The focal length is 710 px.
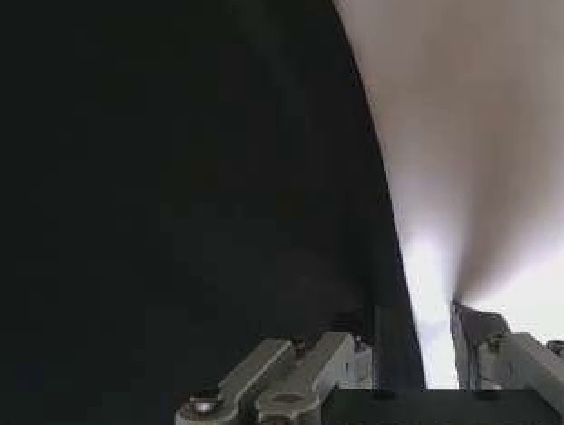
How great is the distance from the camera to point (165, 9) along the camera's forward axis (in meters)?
0.245

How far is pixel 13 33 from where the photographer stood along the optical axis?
25.9cm

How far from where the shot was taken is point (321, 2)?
0.232 meters

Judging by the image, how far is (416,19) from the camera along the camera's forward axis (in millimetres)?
209

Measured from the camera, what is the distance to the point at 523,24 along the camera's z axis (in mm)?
200

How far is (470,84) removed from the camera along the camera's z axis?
0.207m

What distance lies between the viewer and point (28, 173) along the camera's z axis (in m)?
0.262

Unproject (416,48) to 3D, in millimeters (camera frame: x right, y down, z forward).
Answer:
(41, -50, 210)

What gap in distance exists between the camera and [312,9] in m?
0.233

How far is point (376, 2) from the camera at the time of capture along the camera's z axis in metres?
0.215

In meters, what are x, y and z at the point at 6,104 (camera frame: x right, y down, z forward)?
(-0.095, -0.038, 0.262)
